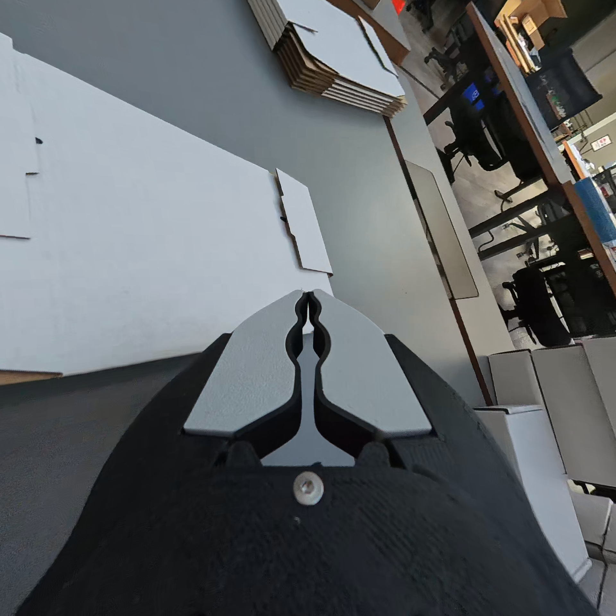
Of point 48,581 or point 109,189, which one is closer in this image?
point 48,581

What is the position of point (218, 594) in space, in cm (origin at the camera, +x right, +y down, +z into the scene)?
(-1.3, 4.2, 3.8)

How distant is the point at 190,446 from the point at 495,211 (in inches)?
164.43

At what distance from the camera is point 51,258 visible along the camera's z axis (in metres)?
0.130

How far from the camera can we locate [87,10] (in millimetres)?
199

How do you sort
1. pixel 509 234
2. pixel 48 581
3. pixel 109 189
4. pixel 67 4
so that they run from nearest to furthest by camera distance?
pixel 48 581 → pixel 109 189 → pixel 67 4 → pixel 509 234

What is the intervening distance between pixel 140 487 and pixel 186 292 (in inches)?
5.16

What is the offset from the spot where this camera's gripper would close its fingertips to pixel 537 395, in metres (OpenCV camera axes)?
(0.300, 0.122, 0.193)

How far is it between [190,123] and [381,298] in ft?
0.817

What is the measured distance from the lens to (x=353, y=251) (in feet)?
0.969

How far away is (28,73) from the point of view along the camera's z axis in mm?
150

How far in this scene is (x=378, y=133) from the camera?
16.61 inches

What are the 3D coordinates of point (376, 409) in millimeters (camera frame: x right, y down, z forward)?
(18, 27, 69)

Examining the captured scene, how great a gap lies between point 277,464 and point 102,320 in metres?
0.140

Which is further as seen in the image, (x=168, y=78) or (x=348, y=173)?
(x=348, y=173)

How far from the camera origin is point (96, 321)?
0.134m

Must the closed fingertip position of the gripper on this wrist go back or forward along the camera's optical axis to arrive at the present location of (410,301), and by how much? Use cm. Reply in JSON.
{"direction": "forward", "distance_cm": 18.4}

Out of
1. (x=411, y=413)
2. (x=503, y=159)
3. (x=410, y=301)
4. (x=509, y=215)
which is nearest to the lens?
(x=411, y=413)

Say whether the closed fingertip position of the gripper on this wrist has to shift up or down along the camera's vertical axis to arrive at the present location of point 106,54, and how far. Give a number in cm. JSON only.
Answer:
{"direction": "up", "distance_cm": 18.6}

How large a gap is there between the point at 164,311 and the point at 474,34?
235.9cm

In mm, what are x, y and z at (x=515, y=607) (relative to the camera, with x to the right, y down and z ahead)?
(30, 43, 37)

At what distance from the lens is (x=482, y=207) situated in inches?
118.16

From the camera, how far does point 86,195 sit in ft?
0.487

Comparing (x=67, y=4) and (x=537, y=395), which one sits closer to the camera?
(x=67, y=4)

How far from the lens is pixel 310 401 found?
0.207 m

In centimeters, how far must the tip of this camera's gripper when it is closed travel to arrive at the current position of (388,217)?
27.0

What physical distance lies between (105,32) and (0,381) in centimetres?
26.6
